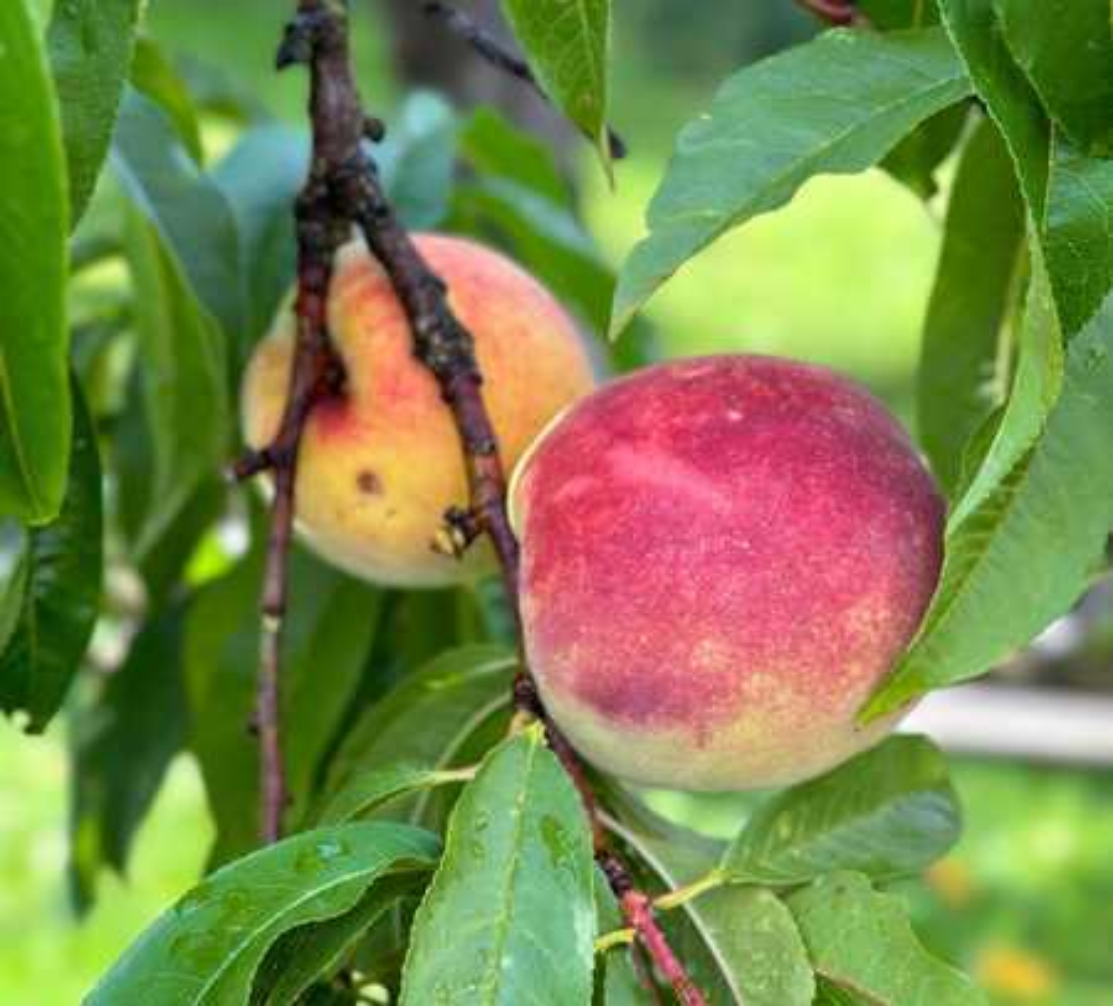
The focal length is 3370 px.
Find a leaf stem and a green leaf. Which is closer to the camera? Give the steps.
Leaf stem: pixel (688, 891), depth ≈ 56.3 cm
Green leaf: pixel (968, 300), depth ≈ 62.9 cm
Comparison: 56.3 < 62.9
Closer: leaf stem
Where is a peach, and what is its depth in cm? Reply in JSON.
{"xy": [720, 569], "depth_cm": 55.2}
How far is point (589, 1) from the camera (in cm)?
52.7
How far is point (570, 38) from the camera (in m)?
0.531
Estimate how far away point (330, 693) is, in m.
0.724
